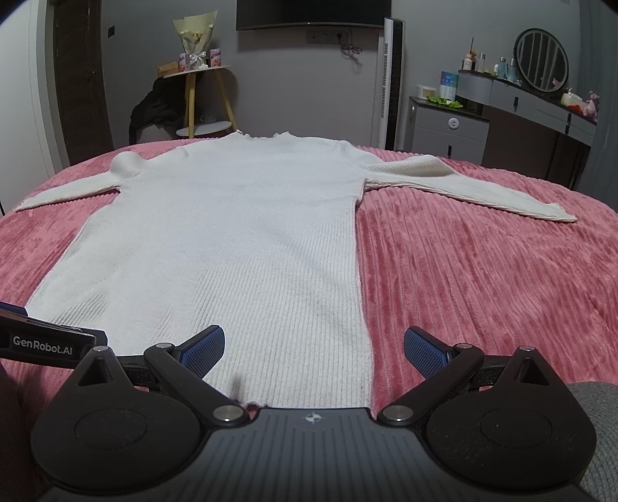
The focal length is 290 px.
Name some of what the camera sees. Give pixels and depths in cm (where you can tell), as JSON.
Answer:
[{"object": "hem", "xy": [247, 404]}, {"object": "dresser bottles", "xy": [479, 62], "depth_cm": 116.2}]

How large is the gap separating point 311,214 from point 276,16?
1.701 m

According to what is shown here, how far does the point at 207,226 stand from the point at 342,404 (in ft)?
0.809

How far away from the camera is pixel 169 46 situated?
59.26 inches

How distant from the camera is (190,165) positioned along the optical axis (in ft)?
1.590

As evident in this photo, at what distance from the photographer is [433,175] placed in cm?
44.2

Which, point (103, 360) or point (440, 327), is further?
point (440, 327)

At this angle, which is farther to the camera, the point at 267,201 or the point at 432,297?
the point at 267,201

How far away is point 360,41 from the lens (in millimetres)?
1368

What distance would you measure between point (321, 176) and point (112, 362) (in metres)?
0.396

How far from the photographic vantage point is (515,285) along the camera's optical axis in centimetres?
25.2

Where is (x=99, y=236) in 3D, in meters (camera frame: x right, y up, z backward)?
(-0.284, 0.033, -0.306)

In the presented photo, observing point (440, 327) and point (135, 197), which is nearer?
point (440, 327)

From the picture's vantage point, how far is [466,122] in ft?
3.851

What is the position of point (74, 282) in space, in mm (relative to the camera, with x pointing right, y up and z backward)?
(-269, -23, -243)

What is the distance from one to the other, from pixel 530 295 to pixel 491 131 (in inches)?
69.02

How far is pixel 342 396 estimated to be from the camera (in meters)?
0.174

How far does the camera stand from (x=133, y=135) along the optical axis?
5.220 feet
